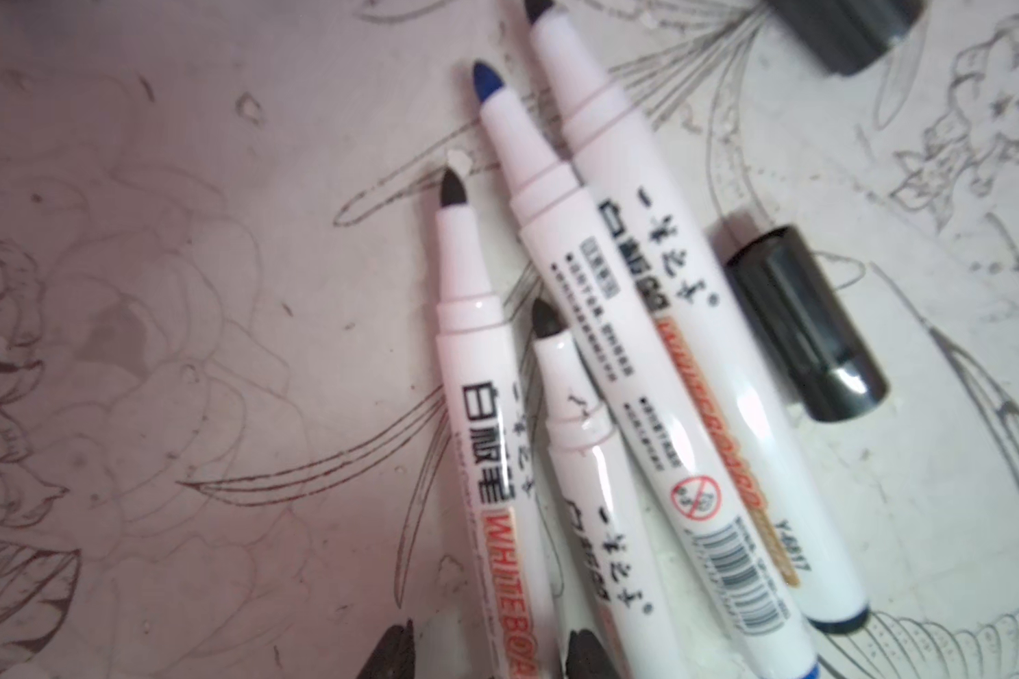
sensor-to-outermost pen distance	83 mm
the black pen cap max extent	37 mm
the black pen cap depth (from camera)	84 mm
